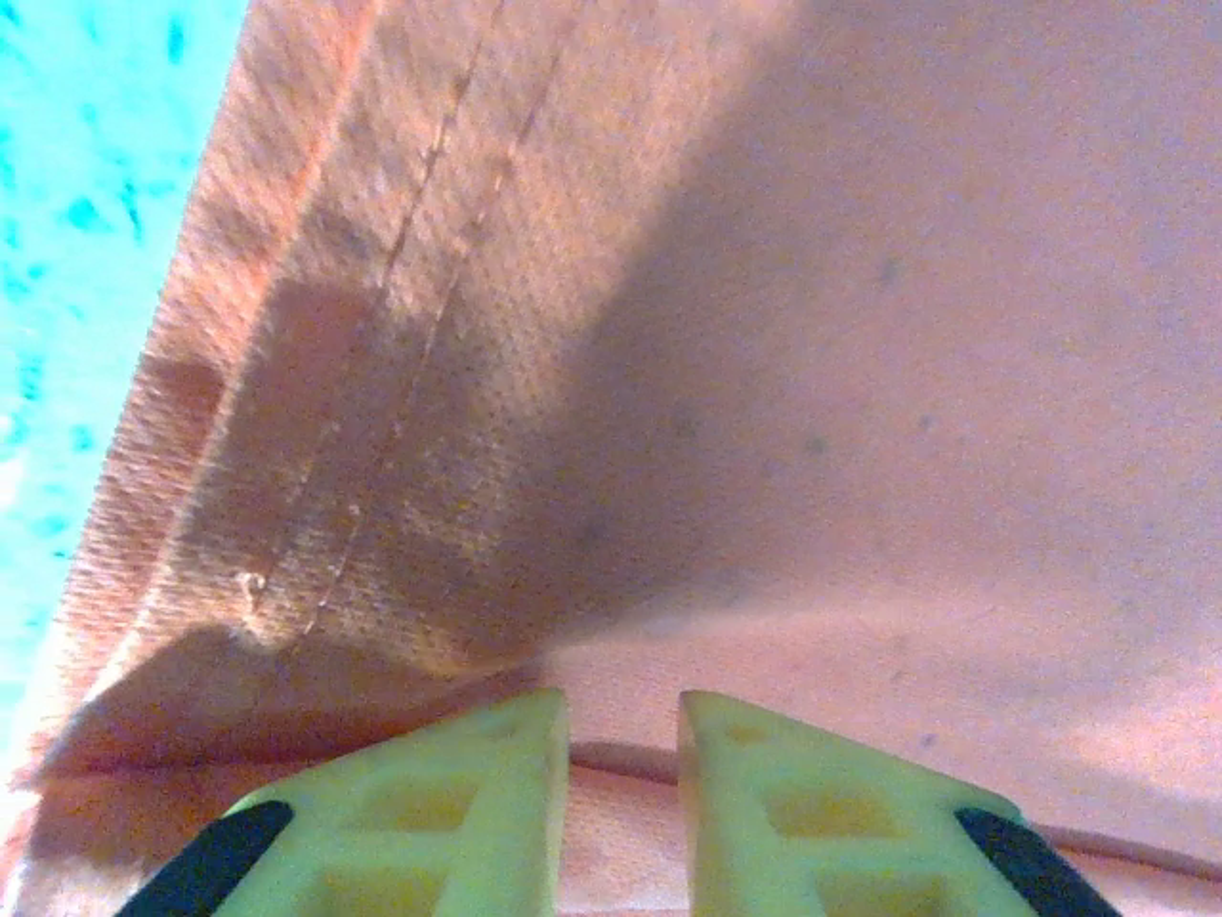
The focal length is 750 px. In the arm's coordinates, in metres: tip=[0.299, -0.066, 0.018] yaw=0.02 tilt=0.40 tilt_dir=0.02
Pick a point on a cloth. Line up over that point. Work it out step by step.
Cloth: pixel (625, 354)
Where the gripper would land: (589, 671)
Gap right in the image ≈ 0.005 m
Gap up in the image ≈ 0.045 m
Image right, in the arm's axes = (cos(yaw), sin(yaw)) = (cos(0.02), sin(0.02)) = (1.000, 0.020)
Image up, in the arm's axes = (-sin(yaw), cos(yaw)) = (-0.020, 1.000)
Move = gap right × image right + gap up × image up = 0.005 × (1.000, 0.020) + 0.045 × (-0.020, 1.000) = (0.004, 0.045) m
Target = tip + move = (0.299, -0.066) + (0.004, 0.045) = (0.303, -0.021) m
Length of the move = √(0.004² + 0.045²) = 0.045 m
Lined up already (within 0.02 m)? 0.045 ≥ 0.02, so no
